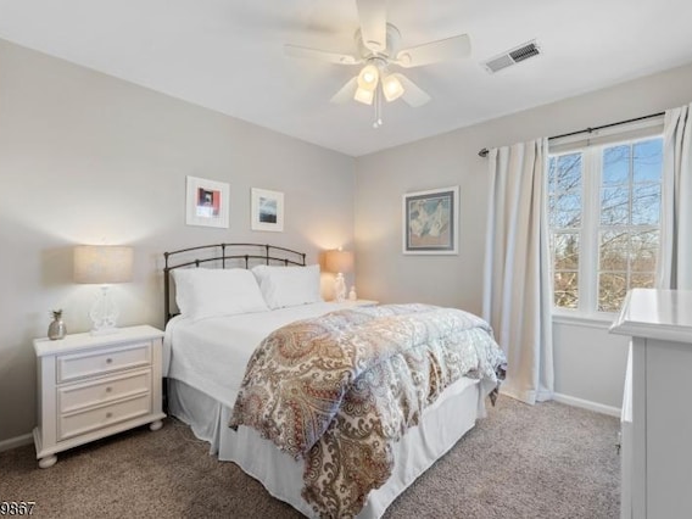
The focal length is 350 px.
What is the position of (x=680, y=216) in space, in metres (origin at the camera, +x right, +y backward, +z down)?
(2.31, -2.34, -0.30)

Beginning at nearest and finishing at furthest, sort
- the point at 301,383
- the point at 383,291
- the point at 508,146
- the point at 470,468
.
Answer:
the point at 301,383 < the point at 470,468 < the point at 508,146 < the point at 383,291

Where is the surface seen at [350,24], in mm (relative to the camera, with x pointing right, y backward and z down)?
(28, -2103, -1399)

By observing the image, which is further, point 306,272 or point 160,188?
point 306,272

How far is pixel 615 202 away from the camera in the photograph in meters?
2.82

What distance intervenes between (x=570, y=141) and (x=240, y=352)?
308cm

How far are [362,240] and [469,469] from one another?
9.96 feet

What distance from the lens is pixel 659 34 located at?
2.12 m

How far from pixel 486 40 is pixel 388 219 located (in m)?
2.35

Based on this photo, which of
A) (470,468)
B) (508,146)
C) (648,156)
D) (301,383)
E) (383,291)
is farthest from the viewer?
(383,291)

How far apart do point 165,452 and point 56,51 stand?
9.09ft

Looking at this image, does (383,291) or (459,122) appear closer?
(459,122)

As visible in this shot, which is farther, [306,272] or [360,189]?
[360,189]

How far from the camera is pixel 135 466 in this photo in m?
2.14

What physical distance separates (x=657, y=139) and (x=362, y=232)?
3.03 metres

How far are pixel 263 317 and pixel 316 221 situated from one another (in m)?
1.83

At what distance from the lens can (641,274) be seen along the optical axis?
2.70 m

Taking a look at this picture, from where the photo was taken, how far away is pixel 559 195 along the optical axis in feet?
10.1

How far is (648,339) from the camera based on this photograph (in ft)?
2.19

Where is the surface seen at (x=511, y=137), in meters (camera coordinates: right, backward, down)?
(1.57, -3.29, -1.16)

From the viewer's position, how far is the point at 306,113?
3405 millimetres

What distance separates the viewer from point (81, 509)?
1784 mm

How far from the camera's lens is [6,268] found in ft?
7.73
